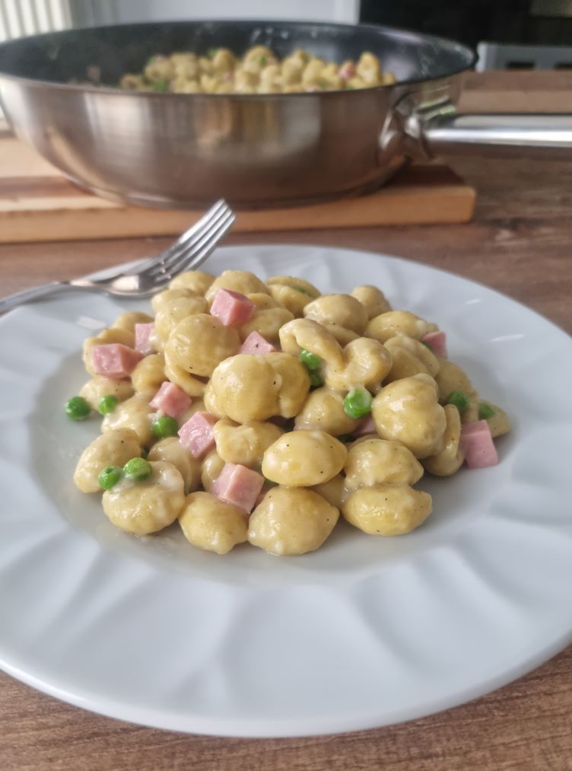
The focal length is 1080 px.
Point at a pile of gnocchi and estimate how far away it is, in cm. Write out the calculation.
Position in the image: (273, 415)
Edges: (66, 409), (507, 418)
Size in the image = sqrt((507 - 66)^2 + (418 - 409)^2) = 441 px
Physical size: about 16.6 cm
Distance = focal length * physical size / size in the image = 1080 * 16.6 / 441 = 40.7 cm
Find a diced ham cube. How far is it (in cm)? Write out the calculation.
Position in the image: (238, 485)
Edges: (216, 479), (259, 492)
Size in the image = sqrt((259 - 216)^2 + (492 - 479)^2) = 45 px
Physical size: about 1.6 cm
Distance = focal length * physical size / size in the image = 1080 * 1.6 / 45 = 38.4 cm
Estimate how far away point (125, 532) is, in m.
0.376
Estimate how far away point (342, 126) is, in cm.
53.7
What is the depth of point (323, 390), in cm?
41.4
